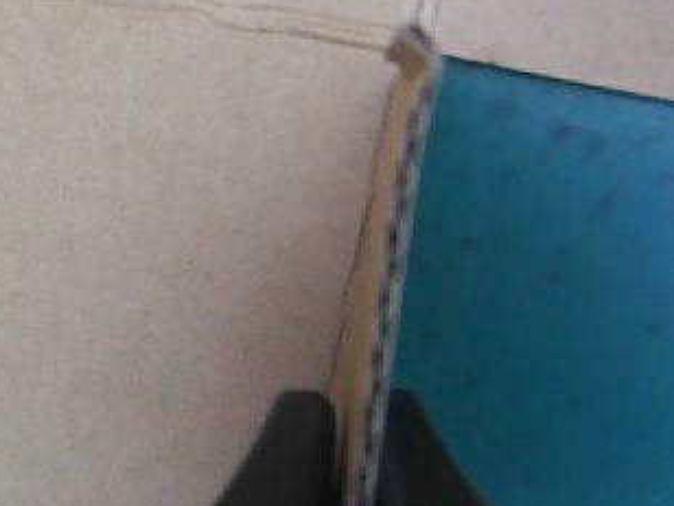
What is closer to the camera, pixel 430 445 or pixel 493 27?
pixel 430 445

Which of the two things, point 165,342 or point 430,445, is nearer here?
point 430,445

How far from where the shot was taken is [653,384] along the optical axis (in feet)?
0.51

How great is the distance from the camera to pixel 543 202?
0.15 m

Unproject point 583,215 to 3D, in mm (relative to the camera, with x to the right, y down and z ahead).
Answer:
(35, -5, 154)

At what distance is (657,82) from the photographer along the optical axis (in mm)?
150

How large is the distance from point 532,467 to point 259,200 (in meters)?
0.06

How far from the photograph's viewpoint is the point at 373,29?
0.16 metres

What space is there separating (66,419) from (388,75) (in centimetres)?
7.7

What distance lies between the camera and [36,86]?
0.17 m

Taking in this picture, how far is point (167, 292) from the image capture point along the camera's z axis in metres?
0.17

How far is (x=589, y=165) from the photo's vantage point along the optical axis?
153mm

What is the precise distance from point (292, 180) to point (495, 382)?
0.140 ft

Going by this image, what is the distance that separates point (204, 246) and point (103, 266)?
1.8cm

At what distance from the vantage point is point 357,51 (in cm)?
16.0

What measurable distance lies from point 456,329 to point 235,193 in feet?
0.13

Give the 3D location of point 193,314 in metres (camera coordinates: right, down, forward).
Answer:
(-0.023, 0.010, 0.172)

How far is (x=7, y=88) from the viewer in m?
0.18

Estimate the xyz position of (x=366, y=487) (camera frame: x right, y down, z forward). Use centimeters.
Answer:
(0.3, 2.2, 10.2)

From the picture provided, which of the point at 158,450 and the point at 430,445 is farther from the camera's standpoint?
the point at 158,450

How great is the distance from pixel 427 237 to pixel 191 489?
0.06 metres
